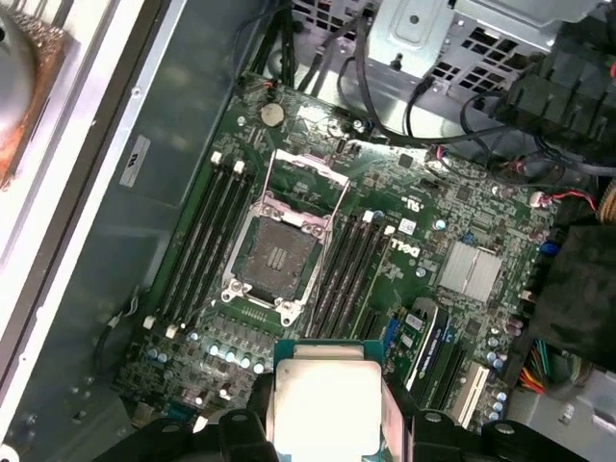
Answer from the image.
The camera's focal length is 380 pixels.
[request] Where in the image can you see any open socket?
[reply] (274, 258)
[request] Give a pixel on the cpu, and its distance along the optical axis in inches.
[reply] (326, 405), 6.0 in
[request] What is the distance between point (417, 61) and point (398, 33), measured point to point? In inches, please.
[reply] 0.9 in
